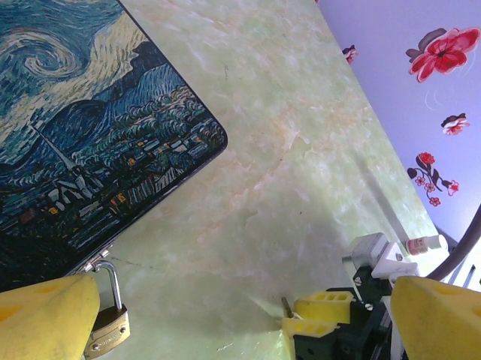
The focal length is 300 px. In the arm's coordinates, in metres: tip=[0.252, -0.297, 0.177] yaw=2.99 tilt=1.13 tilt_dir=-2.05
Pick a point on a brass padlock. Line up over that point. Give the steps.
Brass padlock: pixel (107, 330)
Spot straight below the gripper: (125, 307)
Gap right in the image: about -0.007 m
Gap up in the image: about -0.013 m
Image right, in the arm's axes = (cos(yaw), sin(yaw)) = (cos(2.99), sin(2.99)) = (-0.989, 0.151)
Image up, in the arm's axes = (-sin(yaw), cos(yaw)) = (-0.151, -0.989)
Move = gap right * image right + gap up * image up = -0.007 * (-0.989, 0.151) + (-0.013) * (-0.151, -0.989) = (0.009, 0.012) m
New position = tip + move = (0.252, -0.297) + (0.009, 0.012) = (0.261, -0.285) m
Distance to move = sqrt(0.009^2 + 0.012^2) = 0.015 m
Lined up before moving (within 0.02 m)? 0.015 < 0.02, so yes
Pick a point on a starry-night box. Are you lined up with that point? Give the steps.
Starry-night box: pixel (83, 142)
Spot straight below the gripper: (125, 307)
Gap right in the image: about -0.056 m
Gap up in the image: about 0.072 m
Image right, in the arm's axes = (cos(yaw), sin(yaw)) = (cos(2.99), sin(2.99)) = (-0.989, 0.151)
Image up, in the arm's axes = (-sin(yaw), cos(yaw)) = (-0.151, -0.989)
Move = gap right * image right + gap up * image up = -0.056 * (-0.989, 0.151) + 0.072 * (-0.151, -0.989) = (0.045, -0.080) m
New position = tip + move = (0.252, -0.297) + (0.045, -0.080) = (0.297, -0.377) m
Distance to move = sqrt(0.045^2 + (-0.080)^2) = 0.092 m
Lined up (within 0.02 m)? 0.092 >= 0.02, so no
